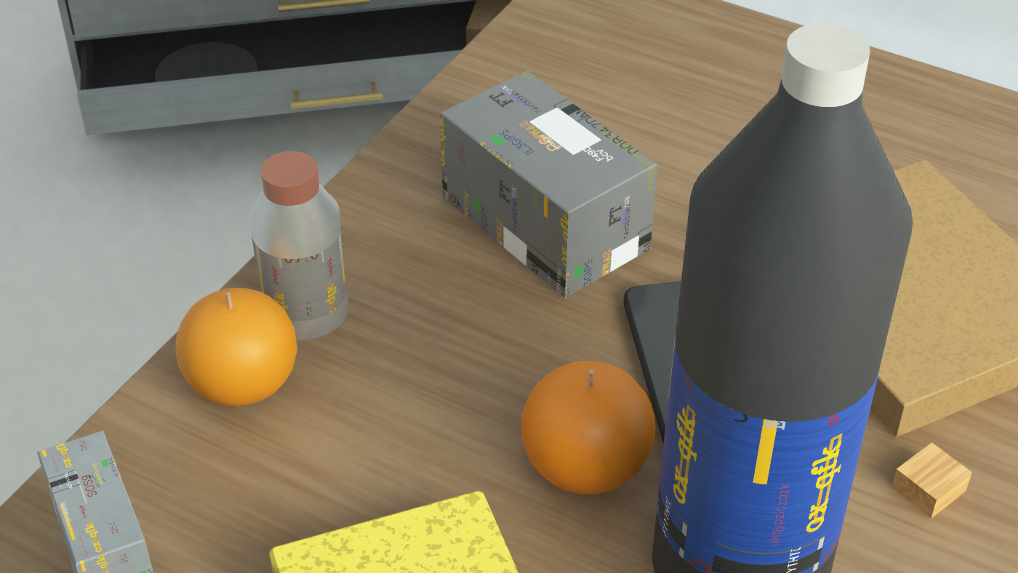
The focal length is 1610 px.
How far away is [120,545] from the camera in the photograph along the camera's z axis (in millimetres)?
697

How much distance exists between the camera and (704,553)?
0.738 m

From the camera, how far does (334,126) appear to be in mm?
2526

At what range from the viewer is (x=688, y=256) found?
650 millimetres

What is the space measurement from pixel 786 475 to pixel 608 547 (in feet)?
0.485

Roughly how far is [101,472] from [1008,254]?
522mm

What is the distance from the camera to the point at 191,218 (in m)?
2.369

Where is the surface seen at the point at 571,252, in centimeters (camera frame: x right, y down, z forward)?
(3.5, -1.9, 91.3)

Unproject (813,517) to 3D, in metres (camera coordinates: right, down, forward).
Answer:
(0.135, 0.102, 0.713)

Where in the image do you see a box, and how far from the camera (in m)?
(547, 182), 0.908 m

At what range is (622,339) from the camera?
0.912m

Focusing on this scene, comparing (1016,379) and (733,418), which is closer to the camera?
(733,418)

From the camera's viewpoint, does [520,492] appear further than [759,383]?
Yes

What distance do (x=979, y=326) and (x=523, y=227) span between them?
10.32 inches

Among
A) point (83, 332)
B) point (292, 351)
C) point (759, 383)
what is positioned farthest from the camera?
point (83, 332)

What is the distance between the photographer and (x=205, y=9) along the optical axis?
2.380 meters

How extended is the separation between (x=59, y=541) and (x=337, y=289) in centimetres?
20.3

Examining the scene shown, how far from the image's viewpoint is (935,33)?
113.8cm
